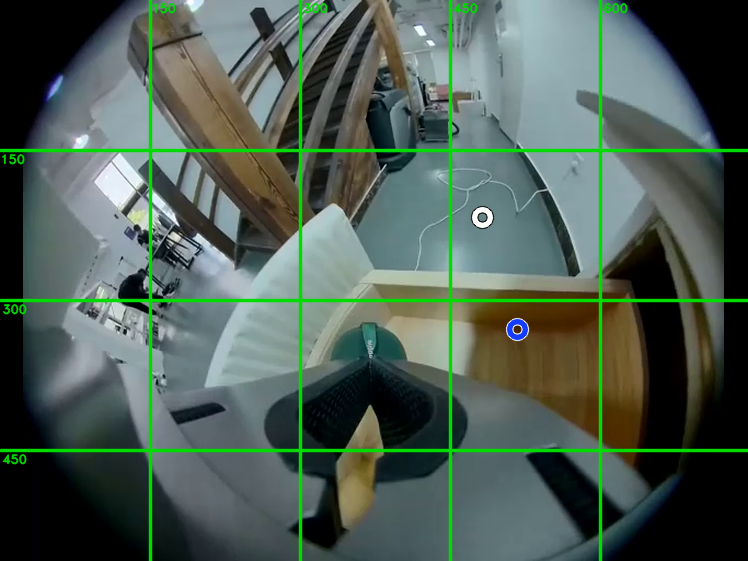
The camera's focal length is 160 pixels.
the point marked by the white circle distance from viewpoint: 902mm
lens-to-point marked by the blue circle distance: 173mm
